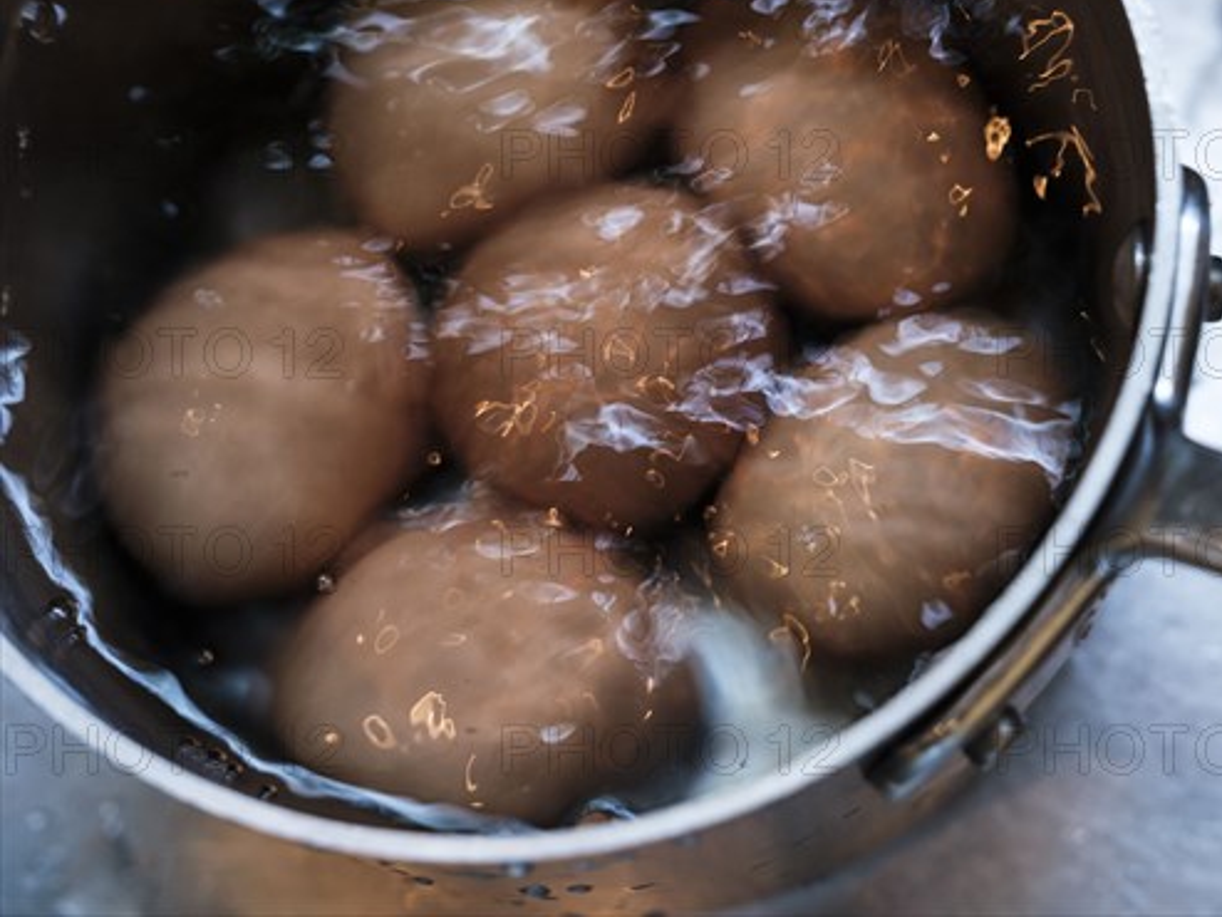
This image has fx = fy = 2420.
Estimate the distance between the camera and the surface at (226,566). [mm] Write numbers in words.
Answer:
Three hundred forty-four millimetres
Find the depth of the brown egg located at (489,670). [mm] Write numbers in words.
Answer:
Three hundred twenty millimetres
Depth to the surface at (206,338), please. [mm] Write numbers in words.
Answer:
Three hundred forty-seven millimetres
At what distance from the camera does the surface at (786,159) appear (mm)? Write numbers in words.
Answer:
Three hundred forty-three millimetres
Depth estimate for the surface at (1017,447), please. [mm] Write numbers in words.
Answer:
Three hundred twenty-five millimetres
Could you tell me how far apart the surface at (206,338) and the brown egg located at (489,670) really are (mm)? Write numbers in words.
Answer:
Sixty-eight millimetres
